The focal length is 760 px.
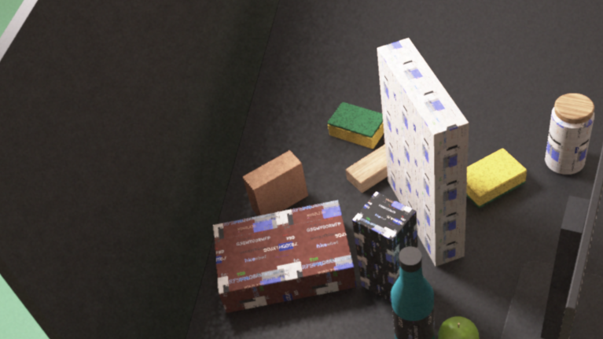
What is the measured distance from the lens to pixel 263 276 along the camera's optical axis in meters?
1.228

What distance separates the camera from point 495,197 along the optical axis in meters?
1.335

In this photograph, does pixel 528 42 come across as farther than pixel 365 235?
Yes

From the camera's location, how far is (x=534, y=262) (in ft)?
4.047

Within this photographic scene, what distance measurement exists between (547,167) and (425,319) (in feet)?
1.487

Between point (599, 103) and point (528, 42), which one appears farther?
point (528, 42)

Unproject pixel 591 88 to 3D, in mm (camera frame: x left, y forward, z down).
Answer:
(-566, 1491, -158)

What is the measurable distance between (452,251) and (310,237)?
233mm

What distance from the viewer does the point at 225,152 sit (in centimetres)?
183.1

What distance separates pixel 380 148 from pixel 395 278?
0.327 m

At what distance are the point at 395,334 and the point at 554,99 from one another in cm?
61.9

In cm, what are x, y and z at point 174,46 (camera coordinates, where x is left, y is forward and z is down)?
(25.0, 149.0, -24.1)

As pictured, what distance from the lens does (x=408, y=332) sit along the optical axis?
3.609 feet

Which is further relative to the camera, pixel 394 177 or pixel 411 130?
pixel 394 177

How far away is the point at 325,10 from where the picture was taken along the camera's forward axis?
1779mm

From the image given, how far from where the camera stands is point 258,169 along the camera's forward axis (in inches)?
52.92

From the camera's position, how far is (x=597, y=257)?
123.5cm
